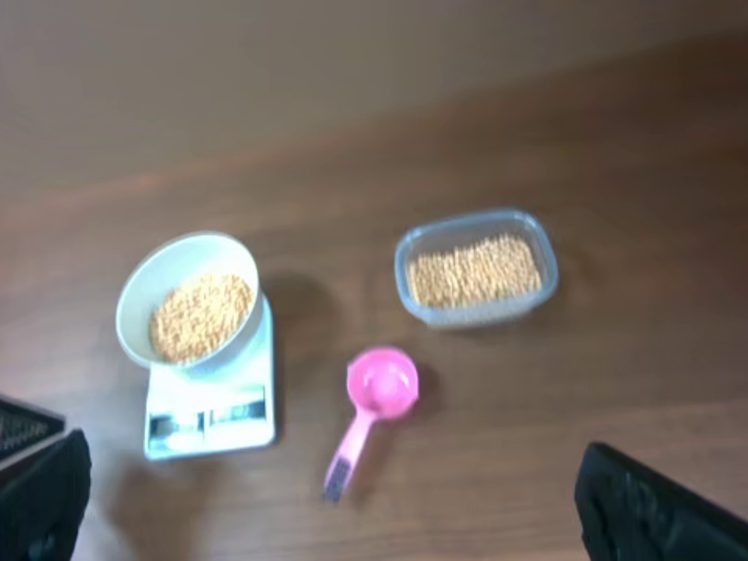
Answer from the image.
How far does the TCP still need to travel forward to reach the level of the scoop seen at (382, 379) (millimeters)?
372 mm or so.
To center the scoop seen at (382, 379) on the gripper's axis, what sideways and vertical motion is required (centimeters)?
Move 4.9 cm right and 24.7 cm down.
